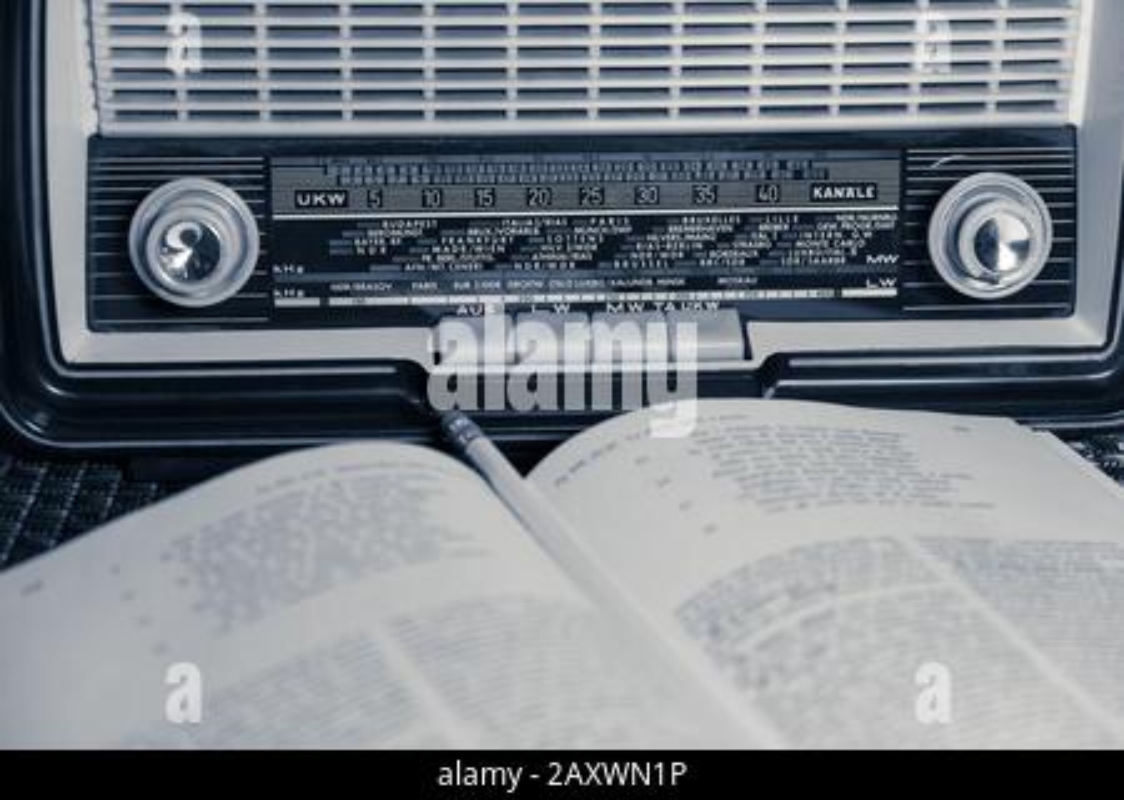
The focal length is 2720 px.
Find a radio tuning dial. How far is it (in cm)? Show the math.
Position in the image: (193, 243)
Edge pixels: (148, 196), (238, 288)
Size in pixels = √((238 - 148)² + (288 - 196)²) = 129 px
Physical size ≈ 4.1 cm
Distance from the camera = focal length · physical size / size in pixels = 2720 · 4.1 / 129 = 86.4 cm
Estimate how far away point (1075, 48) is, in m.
0.880
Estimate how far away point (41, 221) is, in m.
0.858
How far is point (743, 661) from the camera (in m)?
0.720
